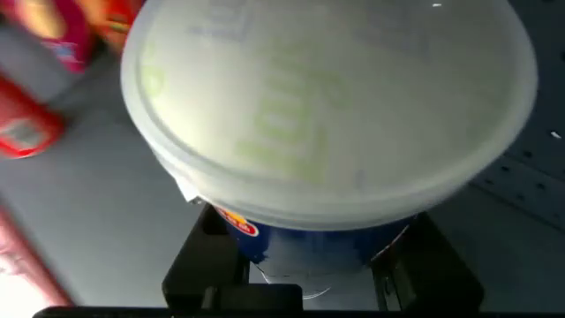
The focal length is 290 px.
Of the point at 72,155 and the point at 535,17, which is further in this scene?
the point at 72,155

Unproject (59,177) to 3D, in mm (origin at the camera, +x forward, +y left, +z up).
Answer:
(313, 241, -17)

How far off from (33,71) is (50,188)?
0.726ft

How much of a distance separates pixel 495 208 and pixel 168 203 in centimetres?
30.1

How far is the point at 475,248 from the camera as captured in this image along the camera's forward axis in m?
0.242

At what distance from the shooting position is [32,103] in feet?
0.993

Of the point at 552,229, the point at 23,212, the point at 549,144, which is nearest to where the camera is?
the point at 549,144

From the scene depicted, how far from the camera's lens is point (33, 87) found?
1.301 ft

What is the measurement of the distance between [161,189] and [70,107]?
184 millimetres

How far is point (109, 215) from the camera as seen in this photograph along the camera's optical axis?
0.940 ft

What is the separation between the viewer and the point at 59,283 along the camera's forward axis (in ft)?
0.839

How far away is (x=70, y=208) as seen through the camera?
293mm

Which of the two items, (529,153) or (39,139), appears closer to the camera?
(529,153)

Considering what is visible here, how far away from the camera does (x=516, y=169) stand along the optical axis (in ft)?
0.743

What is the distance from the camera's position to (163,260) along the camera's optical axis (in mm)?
260

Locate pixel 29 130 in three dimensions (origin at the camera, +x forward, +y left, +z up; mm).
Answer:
(298, 260, 32)

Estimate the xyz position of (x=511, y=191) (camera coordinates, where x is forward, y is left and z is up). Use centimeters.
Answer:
(24.1, -18.9, -2.5)

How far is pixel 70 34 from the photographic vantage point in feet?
1.200

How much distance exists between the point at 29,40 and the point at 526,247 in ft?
2.264

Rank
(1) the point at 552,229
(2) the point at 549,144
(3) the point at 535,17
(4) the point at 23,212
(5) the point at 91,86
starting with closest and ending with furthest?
(3) the point at 535,17 → (2) the point at 549,144 → (1) the point at 552,229 → (4) the point at 23,212 → (5) the point at 91,86

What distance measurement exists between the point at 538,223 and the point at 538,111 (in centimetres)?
11.0

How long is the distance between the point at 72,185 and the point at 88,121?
0.282 feet

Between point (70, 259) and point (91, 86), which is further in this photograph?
point (91, 86)
